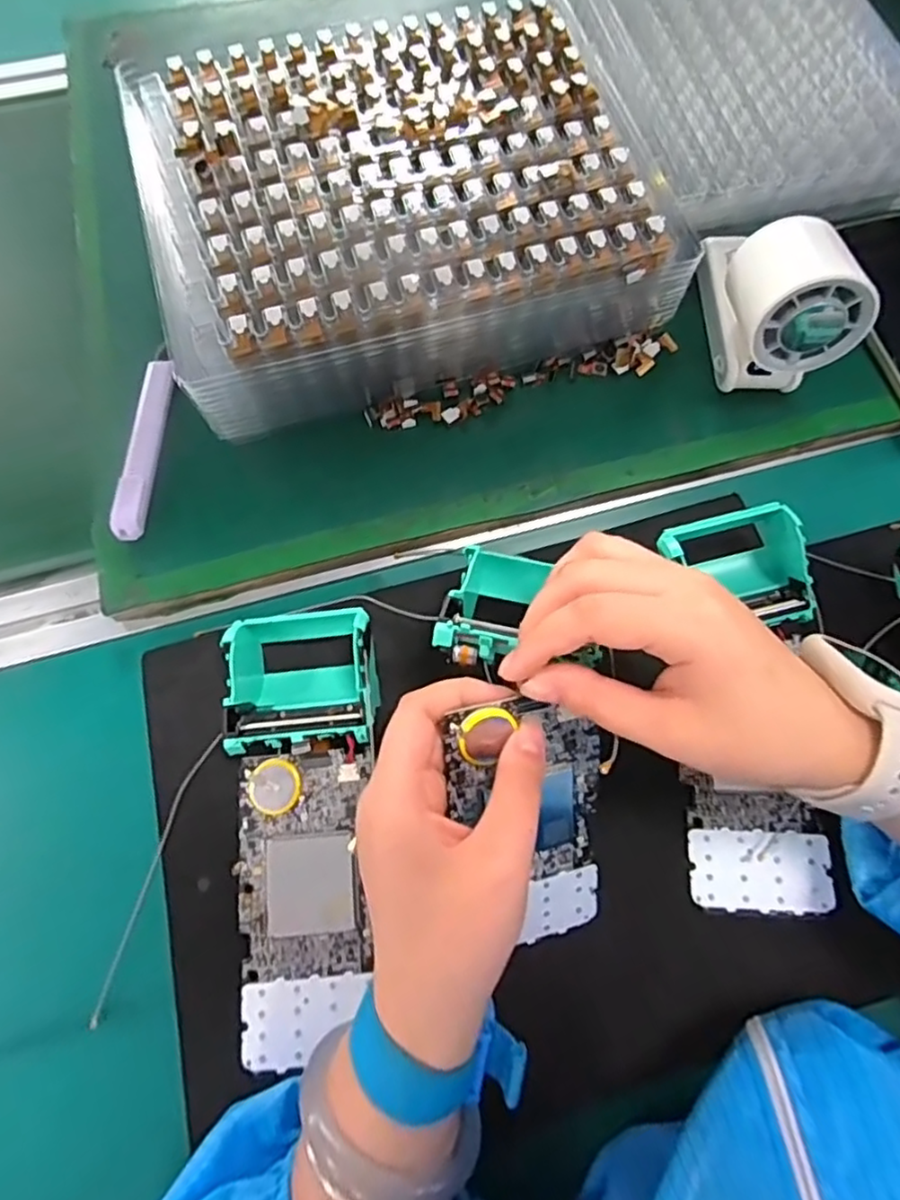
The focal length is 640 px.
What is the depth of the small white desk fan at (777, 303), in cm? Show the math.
Endpoints: (700, 301), (880, 301)
True size ≈ 10.2 cm
Apparent size = 880 − 700 = 180 px
Distance from the camera = focal length × true size ÷ apparent size = 640 × 10.2 ÷ 180 = 36.3 cm
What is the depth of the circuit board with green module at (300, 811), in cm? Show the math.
Endpoints: (300, 612), (300, 1069)
True size ≈ 21.7 cm
Apparent size = 1069 − 612 = 457 px
Distance from the camera = focal length × true size ÷ apparent size = 640 × 21.7 ÷ 457 = 30.4 cm
